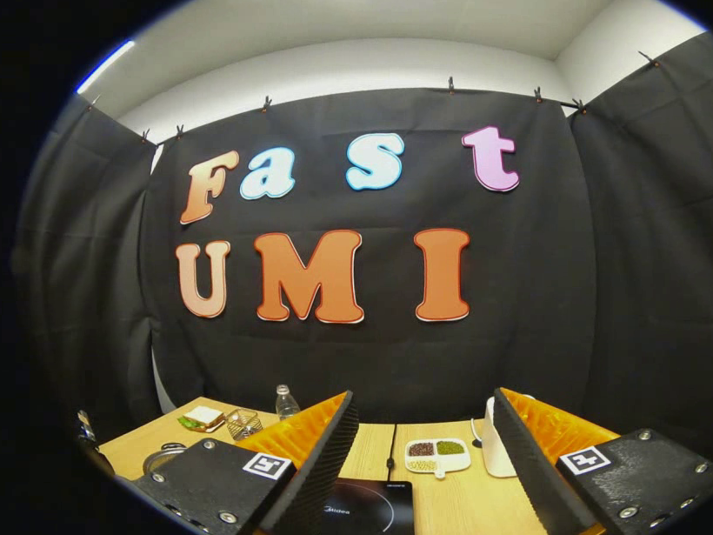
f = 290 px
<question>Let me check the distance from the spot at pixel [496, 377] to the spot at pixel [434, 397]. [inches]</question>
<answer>9.2</answer>
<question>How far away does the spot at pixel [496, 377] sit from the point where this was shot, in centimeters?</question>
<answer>79.3</answer>
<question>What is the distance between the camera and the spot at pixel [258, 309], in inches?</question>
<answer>37.2</answer>
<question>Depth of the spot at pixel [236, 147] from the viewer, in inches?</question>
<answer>42.2</answer>
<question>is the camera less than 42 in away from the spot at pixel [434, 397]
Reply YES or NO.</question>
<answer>YES</answer>
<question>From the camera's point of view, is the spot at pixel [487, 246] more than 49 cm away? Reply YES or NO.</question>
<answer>YES</answer>
